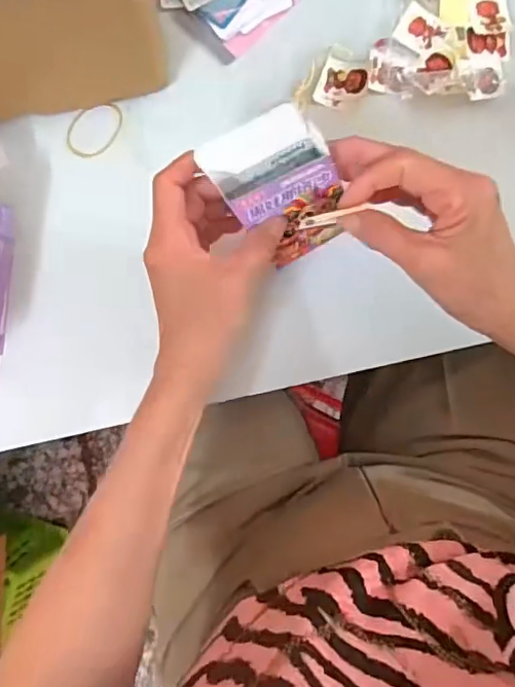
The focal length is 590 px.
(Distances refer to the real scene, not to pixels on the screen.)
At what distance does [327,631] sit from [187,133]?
35.4 cm

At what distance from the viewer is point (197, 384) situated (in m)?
0.356

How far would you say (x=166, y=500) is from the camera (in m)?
0.348

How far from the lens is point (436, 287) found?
0.331 metres

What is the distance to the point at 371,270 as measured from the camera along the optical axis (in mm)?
451

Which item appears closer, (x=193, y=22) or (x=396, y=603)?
(x=396, y=603)

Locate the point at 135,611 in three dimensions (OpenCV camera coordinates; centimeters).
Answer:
(-6.8, 14.9, 33.2)

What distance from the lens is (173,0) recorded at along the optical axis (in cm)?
44.8

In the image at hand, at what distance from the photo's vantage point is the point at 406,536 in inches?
15.32

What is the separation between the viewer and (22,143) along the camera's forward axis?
450mm

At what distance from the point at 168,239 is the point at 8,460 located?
0.918 meters

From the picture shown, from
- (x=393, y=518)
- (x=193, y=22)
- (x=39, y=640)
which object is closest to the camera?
(x=39, y=640)

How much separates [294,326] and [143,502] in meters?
0.175

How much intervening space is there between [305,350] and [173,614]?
0.823ft

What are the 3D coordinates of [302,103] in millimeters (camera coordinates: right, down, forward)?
(35, -185, 443)

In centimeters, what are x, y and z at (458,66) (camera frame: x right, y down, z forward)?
(15.0, -20.6, 43.2)

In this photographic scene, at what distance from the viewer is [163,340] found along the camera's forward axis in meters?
0.356

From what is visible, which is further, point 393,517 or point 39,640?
point 393,517

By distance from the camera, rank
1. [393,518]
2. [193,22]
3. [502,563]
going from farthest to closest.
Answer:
[193,22], [393,518], [502,563]

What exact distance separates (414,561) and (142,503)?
0.536ft

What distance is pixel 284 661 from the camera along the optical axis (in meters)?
0.279

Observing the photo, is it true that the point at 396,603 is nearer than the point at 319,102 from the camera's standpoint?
Yes

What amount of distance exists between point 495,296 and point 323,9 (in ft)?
0.917
